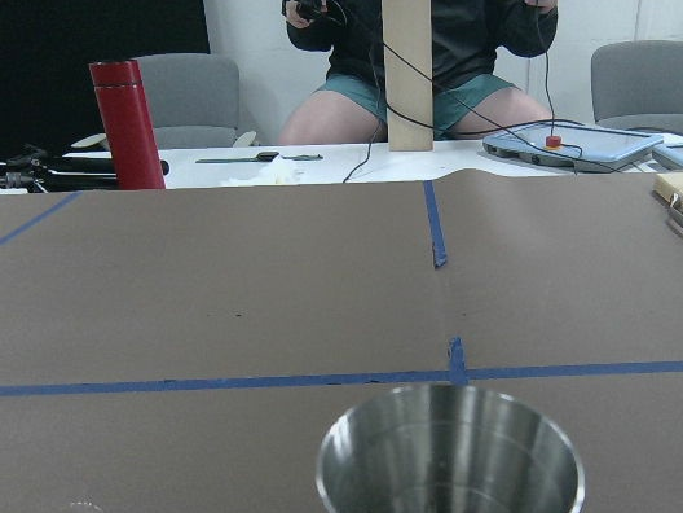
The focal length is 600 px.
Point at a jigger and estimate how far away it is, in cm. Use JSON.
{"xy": [450, 491], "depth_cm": 17.8}
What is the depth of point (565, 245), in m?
0.512
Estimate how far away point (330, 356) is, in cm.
36.7
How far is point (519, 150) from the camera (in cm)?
115.4
